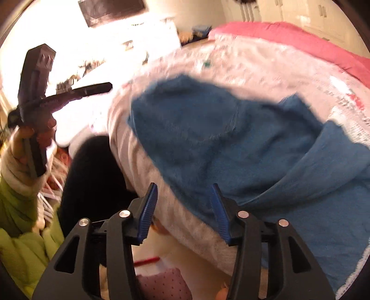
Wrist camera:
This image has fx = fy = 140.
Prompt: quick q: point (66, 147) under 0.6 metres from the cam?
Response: No

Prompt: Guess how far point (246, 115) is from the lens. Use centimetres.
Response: Roughly 17.8 centimetres from the viewpoint.

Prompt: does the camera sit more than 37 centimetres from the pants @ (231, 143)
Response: No

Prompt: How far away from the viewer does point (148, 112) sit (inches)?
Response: I'd estimate 8.0 inches.

